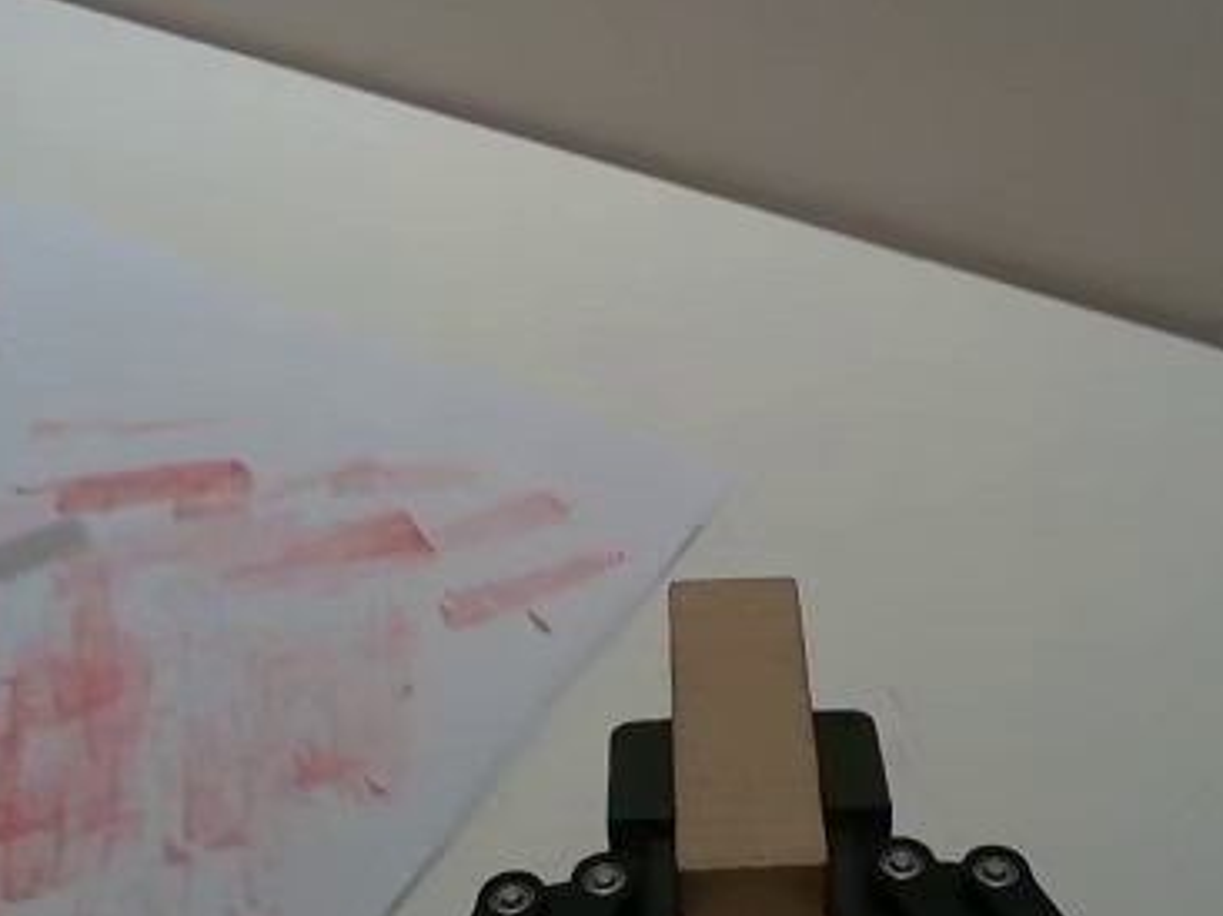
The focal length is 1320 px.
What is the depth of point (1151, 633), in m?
0.284
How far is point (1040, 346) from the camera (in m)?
0.369
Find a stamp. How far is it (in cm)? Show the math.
Position in the image: (743, 750)
Opposite edges: (673, 789), (820, 780)
Size in the image = sqrt((820 - 673)^2 + (789 - 780)^2) = 147 px
Physical size ≈ 1.7 cm
Distance from the camera = focal length * physical size / size in the image = 1320 * 1.7 / 147 = 15.3 cm
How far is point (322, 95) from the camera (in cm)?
47.4
